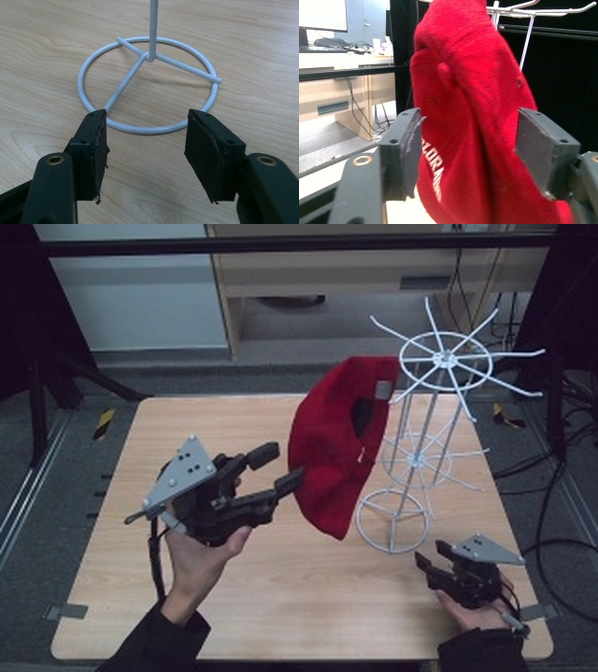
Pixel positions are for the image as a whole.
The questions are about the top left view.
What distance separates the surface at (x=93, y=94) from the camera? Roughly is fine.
Roughly 19 cm from the viewpoint.

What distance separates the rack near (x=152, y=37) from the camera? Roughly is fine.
Roughly 16 cm from the viewpoint.

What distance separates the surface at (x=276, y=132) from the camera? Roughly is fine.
Roughly 17 cm from the viewpoint.

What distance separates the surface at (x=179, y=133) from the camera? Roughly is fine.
Roughly 16 cm from the viewpoint.

